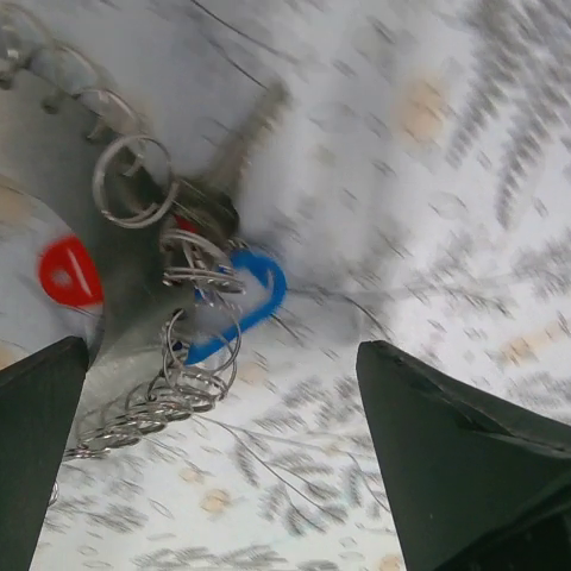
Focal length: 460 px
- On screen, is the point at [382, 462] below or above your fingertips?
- Below.
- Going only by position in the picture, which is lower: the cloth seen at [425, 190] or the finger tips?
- The finger tips.
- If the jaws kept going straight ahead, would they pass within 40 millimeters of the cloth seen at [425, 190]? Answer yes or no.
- No.
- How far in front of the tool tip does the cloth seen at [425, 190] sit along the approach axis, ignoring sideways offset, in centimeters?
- Approximately 2.7 centimeters.
